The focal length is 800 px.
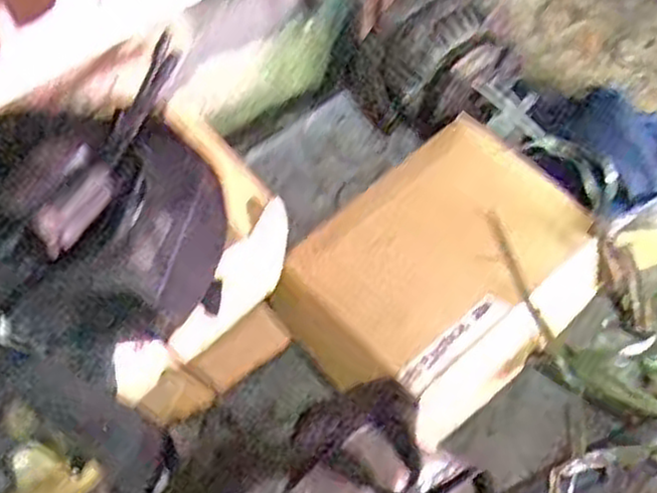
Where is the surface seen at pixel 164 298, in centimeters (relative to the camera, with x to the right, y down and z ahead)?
(-13.6, 4.3, 66.9)

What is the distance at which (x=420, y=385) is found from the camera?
73.6 cm

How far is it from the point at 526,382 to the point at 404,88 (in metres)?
0.347

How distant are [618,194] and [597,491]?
1.038 ft

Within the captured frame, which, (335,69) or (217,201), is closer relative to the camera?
(217,201)

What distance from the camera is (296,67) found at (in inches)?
38.29

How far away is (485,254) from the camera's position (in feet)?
2.588

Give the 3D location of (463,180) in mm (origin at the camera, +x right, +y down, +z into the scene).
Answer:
(136, -67, 801)

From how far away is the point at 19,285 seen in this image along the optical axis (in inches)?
25.43

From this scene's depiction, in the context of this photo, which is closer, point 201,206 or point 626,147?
point 201,206

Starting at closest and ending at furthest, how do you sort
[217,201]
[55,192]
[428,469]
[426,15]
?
1. [428,469]
2. [55,192]
3. [217,201]
4. [426,15]

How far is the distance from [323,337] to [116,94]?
30.7 centimetres

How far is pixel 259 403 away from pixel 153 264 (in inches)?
8.15

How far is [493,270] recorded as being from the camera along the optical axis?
2.577ft

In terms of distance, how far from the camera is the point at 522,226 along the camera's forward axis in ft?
2.595

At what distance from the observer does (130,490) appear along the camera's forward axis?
2.322 ft

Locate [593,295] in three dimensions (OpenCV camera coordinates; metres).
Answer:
(0.280, 0.052, 0.832)

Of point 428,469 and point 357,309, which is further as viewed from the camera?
point 357,309

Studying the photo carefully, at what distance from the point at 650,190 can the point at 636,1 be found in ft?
1.074

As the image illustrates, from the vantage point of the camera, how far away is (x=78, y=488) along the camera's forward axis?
69.5cm

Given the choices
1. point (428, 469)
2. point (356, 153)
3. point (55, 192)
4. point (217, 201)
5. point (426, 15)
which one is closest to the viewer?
point (428, 469)

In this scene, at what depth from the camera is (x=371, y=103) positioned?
37.20 inches

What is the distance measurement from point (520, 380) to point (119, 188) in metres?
0.433
